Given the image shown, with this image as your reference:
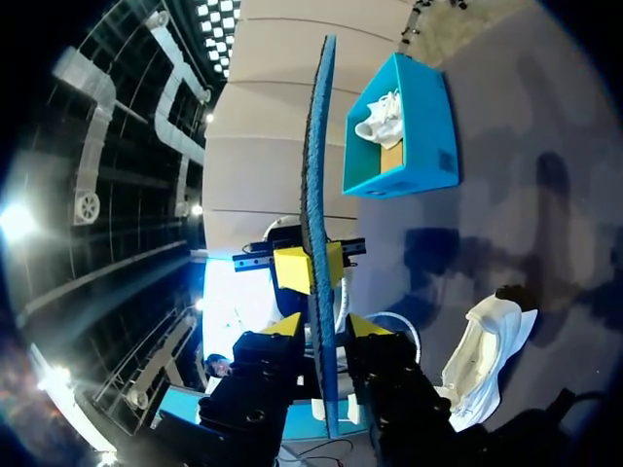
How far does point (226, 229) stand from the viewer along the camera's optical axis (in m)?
1.80

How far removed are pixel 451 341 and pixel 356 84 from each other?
7.745 feet

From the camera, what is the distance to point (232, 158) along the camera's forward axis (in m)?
1.57

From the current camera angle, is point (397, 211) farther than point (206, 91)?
No

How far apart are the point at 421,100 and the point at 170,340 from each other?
6.46 m

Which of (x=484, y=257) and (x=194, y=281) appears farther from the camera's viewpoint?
(x=194, y=281)

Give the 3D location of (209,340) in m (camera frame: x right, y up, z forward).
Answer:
(-1.075, -0.936, 1.515)

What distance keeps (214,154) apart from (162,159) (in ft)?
12.69

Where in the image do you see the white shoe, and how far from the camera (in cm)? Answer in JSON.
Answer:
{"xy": [481, 354], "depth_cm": 22.0}

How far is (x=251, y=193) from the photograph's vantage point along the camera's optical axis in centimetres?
172.3

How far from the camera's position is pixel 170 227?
435.8 centimetres

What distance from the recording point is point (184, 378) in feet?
13.03

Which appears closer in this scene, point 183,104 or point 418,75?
point 418,75

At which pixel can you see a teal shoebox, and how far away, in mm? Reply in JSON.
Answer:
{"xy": [428, 145], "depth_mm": 312}

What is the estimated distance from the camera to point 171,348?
386.0cm

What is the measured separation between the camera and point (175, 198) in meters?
4.41

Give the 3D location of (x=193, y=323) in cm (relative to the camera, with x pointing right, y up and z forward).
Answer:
(-396.1, -252.4, 482.6)

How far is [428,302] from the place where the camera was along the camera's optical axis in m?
0.42

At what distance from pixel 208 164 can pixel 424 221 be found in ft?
5.93
